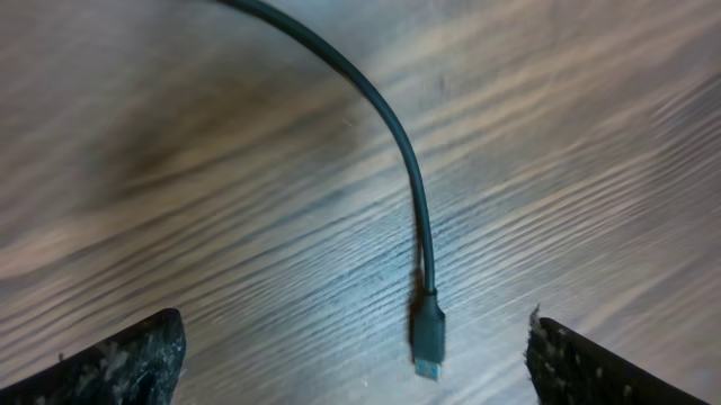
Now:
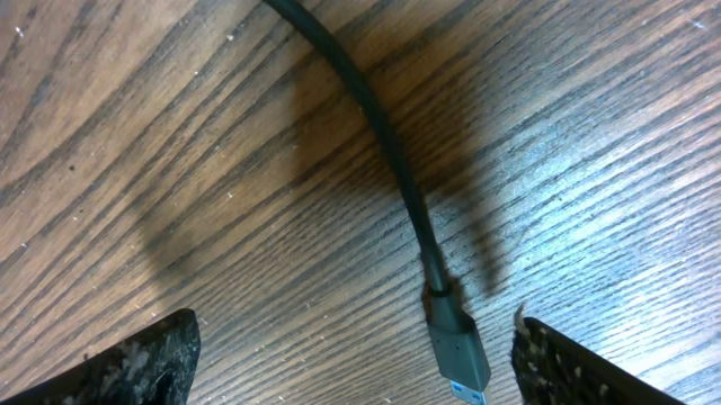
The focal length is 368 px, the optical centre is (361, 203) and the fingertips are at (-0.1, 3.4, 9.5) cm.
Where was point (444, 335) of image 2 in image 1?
[428, 323]
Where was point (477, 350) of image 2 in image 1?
[444, 334]
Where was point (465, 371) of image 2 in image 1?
[433, 350]
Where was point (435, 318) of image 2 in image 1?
[424, 311]
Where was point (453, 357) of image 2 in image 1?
[428, 340]
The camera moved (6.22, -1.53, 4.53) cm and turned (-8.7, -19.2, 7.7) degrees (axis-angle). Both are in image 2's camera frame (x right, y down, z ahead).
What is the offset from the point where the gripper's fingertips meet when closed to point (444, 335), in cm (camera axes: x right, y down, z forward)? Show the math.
Same point in image 1: (428, 323)
Lens distortion: small
Without the rotation = (428, 323) rotated by (8.7, 19.2, -7.7) degrees = (578, 255)
Shift in x = 578 - 444 = 134 px
Pixels from centre = 578 - 361 = 217 px
Depth = (focal length · move right - pixels from centre · move ahead) / shift = (368 · 6.22 - 217 · 4.53) / 134 = (2288.96 - 983.01) / 134 = 1305.95 / 134 = 9.7 cm
Right of the camera = (x - centre x) · depth / focal length = (444 - 361) · 9.7 / 368 = 2.2 cm
Down from the camera = (y - centre y) · depth / focal length = (335 - 203) · 9.7 / 368 = 3.5 cm
From the fingertips = (right, down, depth) - fingertips = (2.2, 3.5, 9.7) - (-0.1, 3.4, 9.5) = (2.3, 0.1, 0.2) cm
Between the fingers? maybe
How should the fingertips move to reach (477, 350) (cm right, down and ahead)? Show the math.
Same point in image 1: (444, 334)
Lens distortion: small
Without the rotation = (444, 334) rotated by (8.7, 19.2, -7.7) degrees = (599, 266)
Shift in x = 599 - 477 = 122 px
Pixels from centre = 599 - 361 = 238 px
Depth = (focal length · move right - pixels from centre · move ahead) / shift = (368 · 6.22 - 238 · 4.53) / 122 = (2288.96 - 1078.14) / 122 = 1210.82 / 122 = 9.9 cm
Right of the camera = (x - centre x) · depth / focal length = (477 - 361) · 9.9 / 368 = 3.1 cm
Down from the camera = (y - centre y) · depth / focal length = (350 - 203) · 9.9 / 368 = 4.0 cm
From the fingertips = (right, down, depth) - fingertips = (3.1, 4.0, 9.9) - (-0.1, 3.4, 9.5) = (3.2, 0.6, 0.4) cm
Between the fingers? maybe
